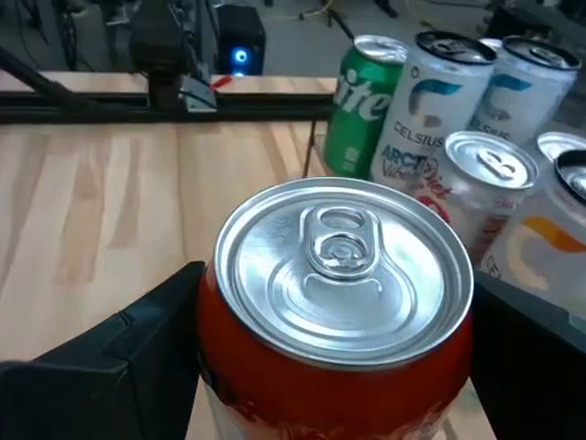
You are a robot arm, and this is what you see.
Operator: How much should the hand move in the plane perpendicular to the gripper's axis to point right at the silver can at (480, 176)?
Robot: right by 0.084 meters, then up by 0.001 meters
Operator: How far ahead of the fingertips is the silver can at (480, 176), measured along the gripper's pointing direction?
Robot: approx. 0.111 meters
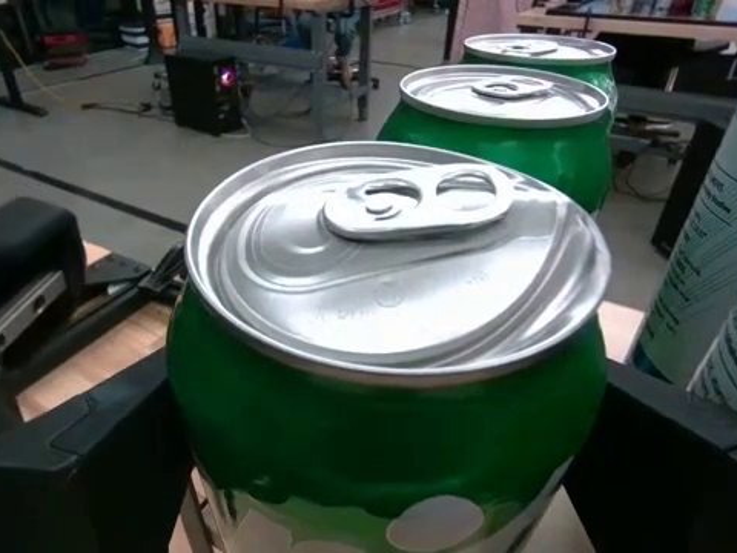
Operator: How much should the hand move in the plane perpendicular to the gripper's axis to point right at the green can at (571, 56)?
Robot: right by 0.071 meters, then up by 0.065 meters
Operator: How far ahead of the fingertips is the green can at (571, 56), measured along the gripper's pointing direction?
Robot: approx. 0.088 meters
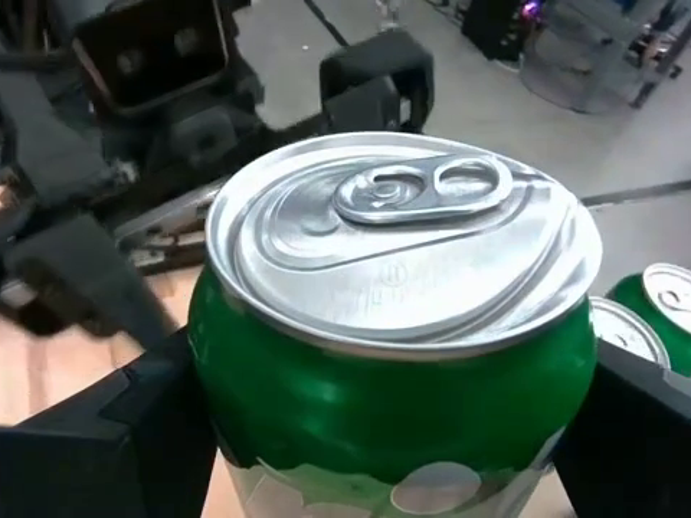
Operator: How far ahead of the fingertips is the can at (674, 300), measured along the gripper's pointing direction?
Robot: approx. 0.135 meters
